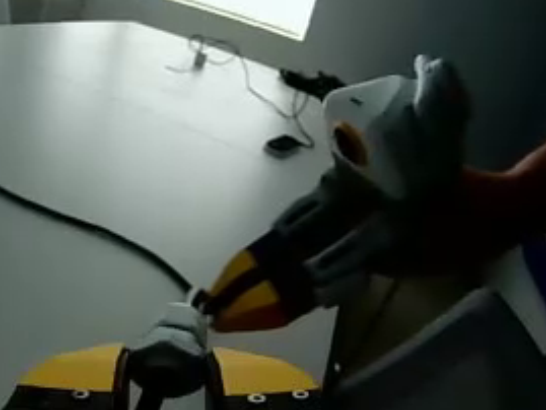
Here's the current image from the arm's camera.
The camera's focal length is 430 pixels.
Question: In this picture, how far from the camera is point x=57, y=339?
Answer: about 304 mm

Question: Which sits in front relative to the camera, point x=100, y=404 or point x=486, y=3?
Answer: point x=100, y=404

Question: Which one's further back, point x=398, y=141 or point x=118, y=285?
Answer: point x=118, y=285

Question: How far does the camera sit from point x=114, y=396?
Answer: about 84 mm

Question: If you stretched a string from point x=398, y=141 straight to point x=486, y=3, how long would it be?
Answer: about 2309 mm

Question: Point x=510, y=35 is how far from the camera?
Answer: about 1977 mm

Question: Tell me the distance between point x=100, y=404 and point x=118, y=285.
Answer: about 332 mm

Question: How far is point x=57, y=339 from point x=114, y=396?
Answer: about 267 mm

